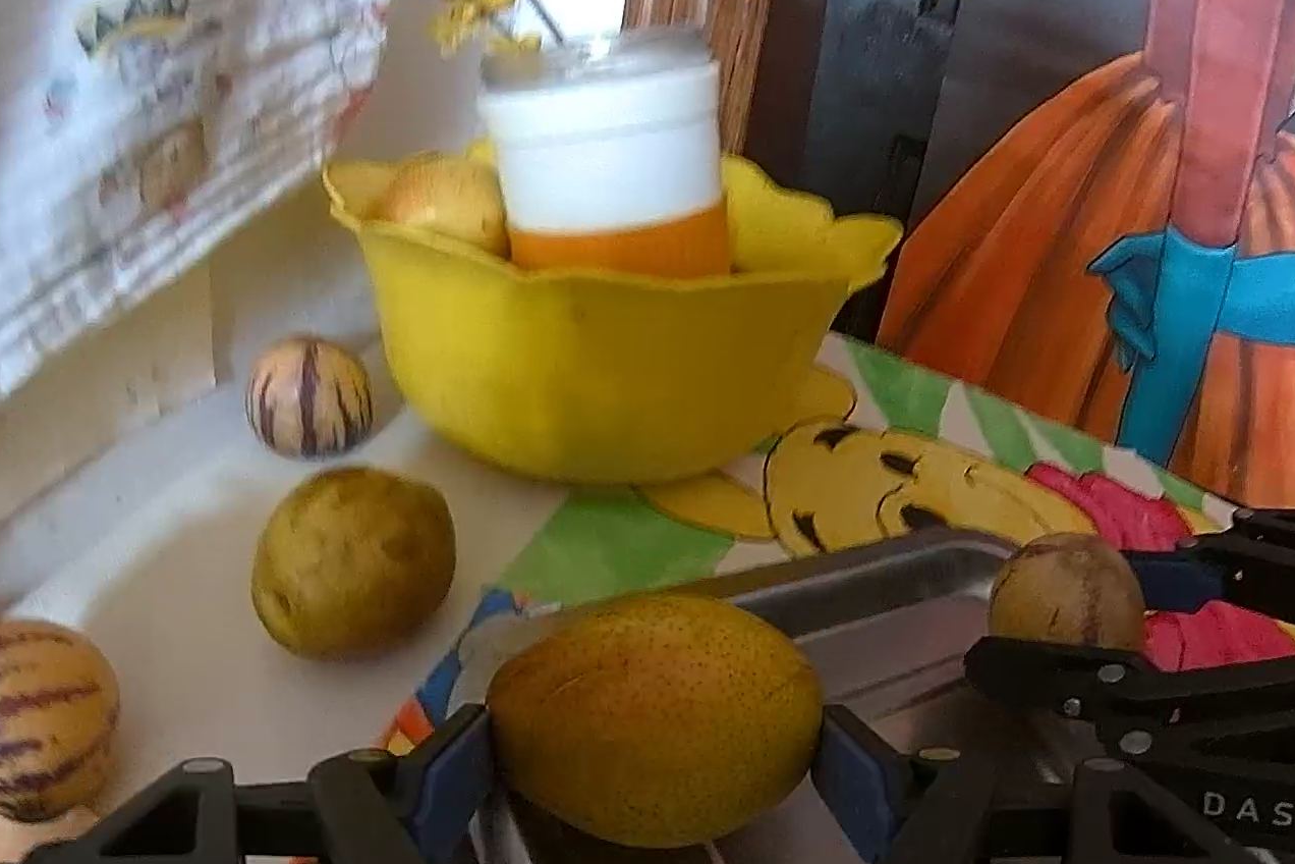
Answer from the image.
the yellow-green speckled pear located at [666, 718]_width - 0.062 meters
